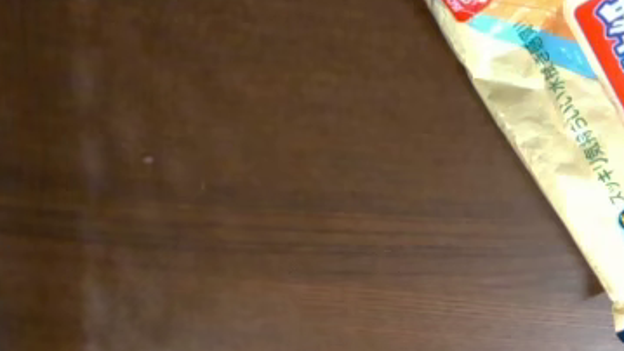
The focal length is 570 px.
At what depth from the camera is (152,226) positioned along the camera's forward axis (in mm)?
290

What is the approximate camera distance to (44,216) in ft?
0.967

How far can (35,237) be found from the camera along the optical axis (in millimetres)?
296

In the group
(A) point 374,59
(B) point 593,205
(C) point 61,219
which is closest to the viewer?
(B) point 593,205

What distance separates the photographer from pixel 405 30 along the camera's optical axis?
26.5 cm

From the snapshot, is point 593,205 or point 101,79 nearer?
point 593,205

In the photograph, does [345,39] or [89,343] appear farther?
[89,343]

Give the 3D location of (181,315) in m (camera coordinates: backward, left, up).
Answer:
(-0.296, 0.065, -0.072)

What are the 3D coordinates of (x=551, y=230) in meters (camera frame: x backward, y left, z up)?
(-0.271, -0.121, -0.027)

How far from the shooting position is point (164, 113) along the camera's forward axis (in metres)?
0.282

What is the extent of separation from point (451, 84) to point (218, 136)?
113mm

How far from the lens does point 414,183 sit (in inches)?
10.80

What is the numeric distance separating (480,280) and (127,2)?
21.2cm

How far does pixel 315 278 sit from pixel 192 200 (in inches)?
2.80

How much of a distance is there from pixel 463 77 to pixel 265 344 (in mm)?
168

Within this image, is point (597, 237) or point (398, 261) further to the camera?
point (398, 261)

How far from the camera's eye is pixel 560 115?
24.2 cm

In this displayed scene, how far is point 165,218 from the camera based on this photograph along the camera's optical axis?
0.289 m

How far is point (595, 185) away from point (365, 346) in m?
0.141

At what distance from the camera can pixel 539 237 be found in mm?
272

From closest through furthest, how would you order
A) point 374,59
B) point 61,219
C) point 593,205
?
1. point 593,205
2. point 374,59
3. point 61,219

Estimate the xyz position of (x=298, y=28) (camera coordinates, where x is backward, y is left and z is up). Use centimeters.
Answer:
(-27.0, 0.5, 6.7)

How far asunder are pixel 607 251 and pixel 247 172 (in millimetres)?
176
